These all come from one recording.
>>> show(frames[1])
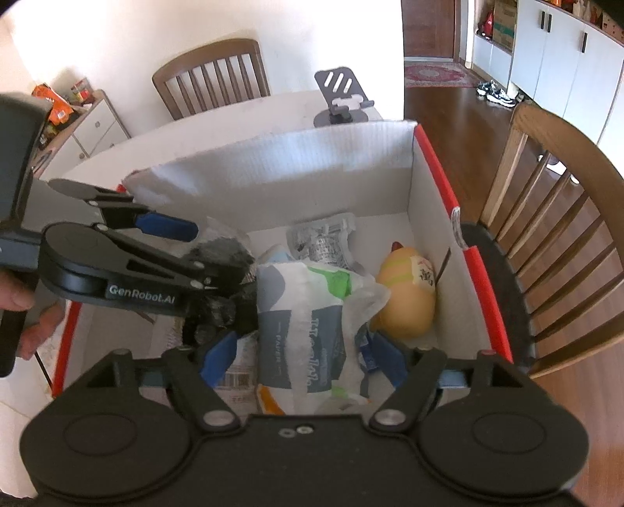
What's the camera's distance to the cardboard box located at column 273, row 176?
Approx. 9.7in

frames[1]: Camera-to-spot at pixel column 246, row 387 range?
Approx. 6.7in

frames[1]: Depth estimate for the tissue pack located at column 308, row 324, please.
Approx. 5.6in

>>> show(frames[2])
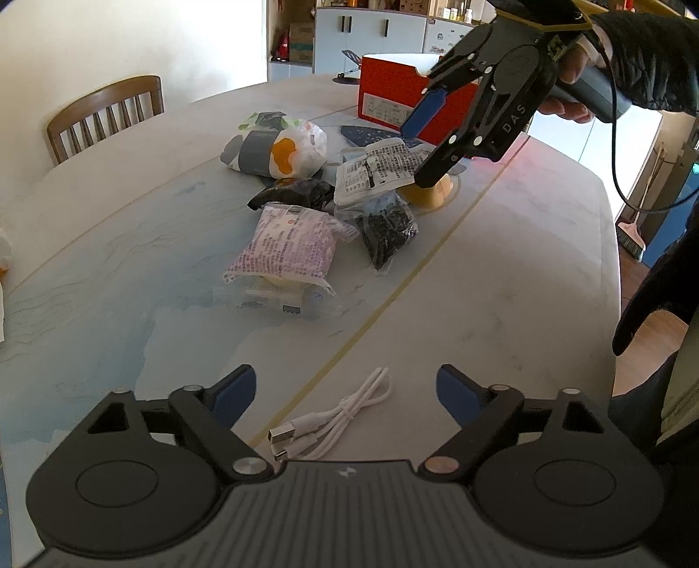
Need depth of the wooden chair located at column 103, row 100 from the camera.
Approx. 29.3in

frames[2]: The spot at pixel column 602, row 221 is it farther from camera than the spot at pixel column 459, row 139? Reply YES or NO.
YES

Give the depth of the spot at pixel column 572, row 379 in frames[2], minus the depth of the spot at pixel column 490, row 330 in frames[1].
3.1in

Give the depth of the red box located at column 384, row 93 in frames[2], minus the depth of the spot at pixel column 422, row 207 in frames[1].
8.5in

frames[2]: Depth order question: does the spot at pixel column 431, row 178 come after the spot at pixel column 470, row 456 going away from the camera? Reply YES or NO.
YES

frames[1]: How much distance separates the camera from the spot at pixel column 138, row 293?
Approx. 4.7in

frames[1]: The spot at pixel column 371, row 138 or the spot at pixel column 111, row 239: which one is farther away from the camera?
The spot at pixel column 371, row 138

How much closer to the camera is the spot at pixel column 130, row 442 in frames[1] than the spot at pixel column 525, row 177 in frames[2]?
13.6in

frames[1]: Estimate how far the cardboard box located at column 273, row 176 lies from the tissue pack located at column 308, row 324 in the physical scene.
Approx. 6.1in

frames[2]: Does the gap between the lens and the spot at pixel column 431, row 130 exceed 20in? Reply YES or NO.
NO

